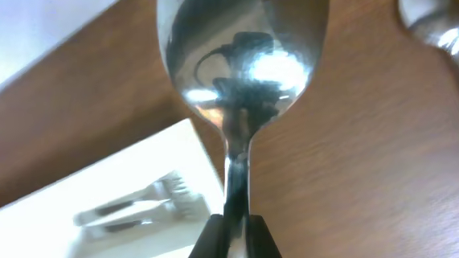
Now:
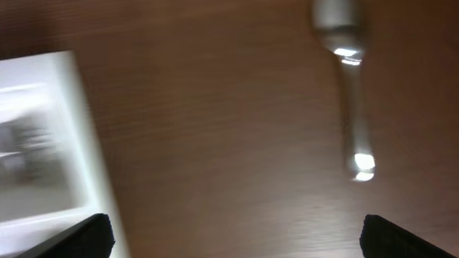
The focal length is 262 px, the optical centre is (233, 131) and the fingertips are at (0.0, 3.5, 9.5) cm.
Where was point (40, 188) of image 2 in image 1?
[190, 223]
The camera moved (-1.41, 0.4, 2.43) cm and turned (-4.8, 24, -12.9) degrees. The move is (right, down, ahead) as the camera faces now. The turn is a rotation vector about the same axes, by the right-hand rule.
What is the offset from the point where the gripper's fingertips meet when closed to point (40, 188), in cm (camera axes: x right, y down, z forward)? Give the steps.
Match in image 1: (190, 223)
Lens distortion: small
Without the rotation = (190, 223) rotated by (4.8, -24, 12.9) degrees = (43, 187)
Disparity in x = 43 − 40 = 3 px, too small to triangulate
Estimated depth ≈ 24.1 cm
Right of the camera ≈ -18.0 cm
Down from the camera ≈ 5.3 cm
Offset = (right, down, depth) − fingertips = (-18.0, 5.3, 24.1) − (0.0, 3.5, 9.5) = (-18.0, 1.8, 14.6) cm
Between the fingers? no
